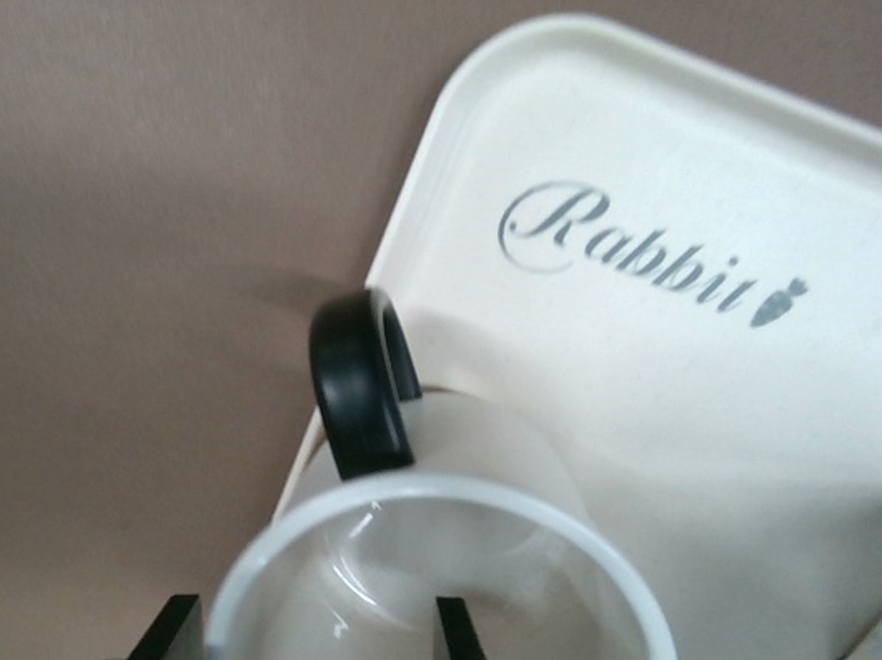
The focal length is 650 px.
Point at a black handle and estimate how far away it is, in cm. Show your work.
Pixel: (365, 381)
Edge pixels: (339, 297), (390, 469)
Size in pixels = sqrt((390 - 339)^2 + (469 - 297)^2) = 179 px
True size ≈ 3.7 cm
Distance from the camera = focal length * true size / size in pixels = 650 * 3.7 / 179 = 13.4 cm
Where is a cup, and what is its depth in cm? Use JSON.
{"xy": [373, 582], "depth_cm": 21.4}
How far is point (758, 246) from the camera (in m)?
0.177
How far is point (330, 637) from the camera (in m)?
0.194
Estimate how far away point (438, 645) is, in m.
0.148
